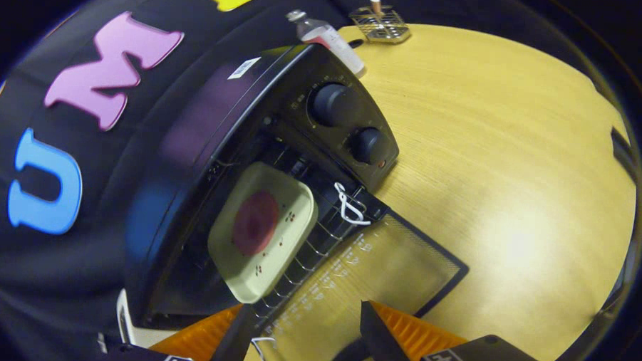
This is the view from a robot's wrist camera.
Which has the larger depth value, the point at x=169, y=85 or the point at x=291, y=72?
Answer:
the point at x=169, y=85
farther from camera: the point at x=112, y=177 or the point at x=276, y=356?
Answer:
the point at x=112, y=177
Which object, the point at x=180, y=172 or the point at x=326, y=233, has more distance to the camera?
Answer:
the point at x=326, y=233
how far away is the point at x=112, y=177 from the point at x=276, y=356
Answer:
65cm
